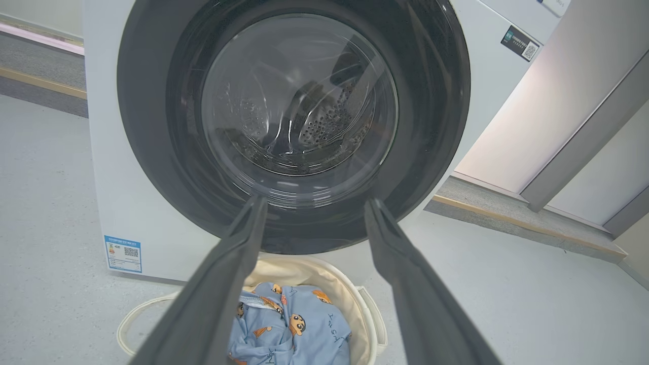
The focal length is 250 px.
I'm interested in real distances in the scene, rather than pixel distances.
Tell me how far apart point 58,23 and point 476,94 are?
4.967 ft

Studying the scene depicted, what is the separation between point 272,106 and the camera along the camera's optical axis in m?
0.397

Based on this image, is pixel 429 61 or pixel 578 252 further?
pixel 578 252

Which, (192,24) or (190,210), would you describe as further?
(190,210)

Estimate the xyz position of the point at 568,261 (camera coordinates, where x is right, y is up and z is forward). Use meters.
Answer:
(1.473, -0.509, 1.421)

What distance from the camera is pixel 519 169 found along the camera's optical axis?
5.060 feet

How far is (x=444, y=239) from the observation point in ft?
3.824

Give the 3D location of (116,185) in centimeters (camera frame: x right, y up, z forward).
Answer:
(-34.5, -1.4, 40.9)

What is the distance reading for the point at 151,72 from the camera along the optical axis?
0.295 meters

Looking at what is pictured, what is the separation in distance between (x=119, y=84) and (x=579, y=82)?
1933 millimetres

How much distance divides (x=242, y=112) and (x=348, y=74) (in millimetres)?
173

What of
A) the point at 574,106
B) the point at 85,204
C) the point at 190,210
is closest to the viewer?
the point at 190,210

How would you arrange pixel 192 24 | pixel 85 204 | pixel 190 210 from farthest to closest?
pixel 85 204, pixel 190 210, pixel 192 24

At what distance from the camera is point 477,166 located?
1.512 metres

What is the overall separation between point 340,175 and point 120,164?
14.28 inches

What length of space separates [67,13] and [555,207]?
2884 mm

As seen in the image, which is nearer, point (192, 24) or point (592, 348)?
point (192, 24)

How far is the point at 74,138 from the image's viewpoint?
849 millimetres

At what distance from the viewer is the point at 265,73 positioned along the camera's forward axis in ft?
1.189

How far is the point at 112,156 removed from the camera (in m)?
0.376

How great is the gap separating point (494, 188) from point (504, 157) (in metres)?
0.209

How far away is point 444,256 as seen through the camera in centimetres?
106.7

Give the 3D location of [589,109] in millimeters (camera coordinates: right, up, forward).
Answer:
(1539, 388, 1350)
